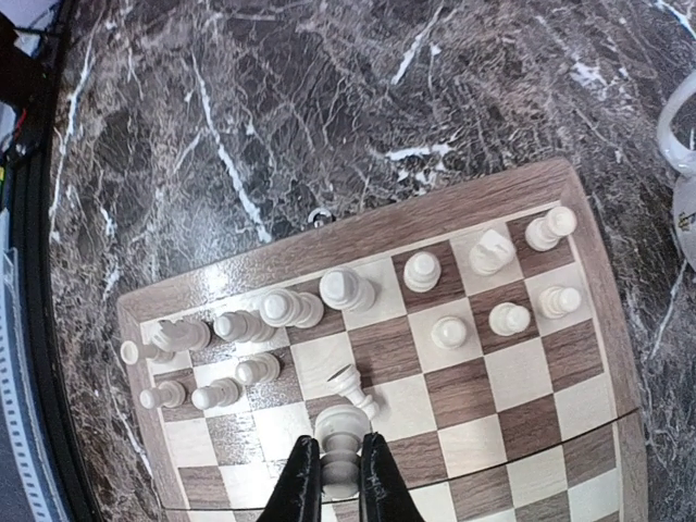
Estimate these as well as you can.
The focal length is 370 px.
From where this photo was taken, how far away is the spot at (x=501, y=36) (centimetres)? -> Roughly 21.5 cm.
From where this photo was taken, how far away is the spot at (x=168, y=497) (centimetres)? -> Roughly 18.6 cm.
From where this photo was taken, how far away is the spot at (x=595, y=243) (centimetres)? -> Roughly 16.2 cm.
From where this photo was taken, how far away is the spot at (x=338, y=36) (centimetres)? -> Roughly 23.9 cm.
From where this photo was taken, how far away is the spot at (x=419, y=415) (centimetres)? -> Roughly 16.8 cm.
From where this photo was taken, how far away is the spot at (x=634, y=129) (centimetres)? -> Roughly 18.6 cm.
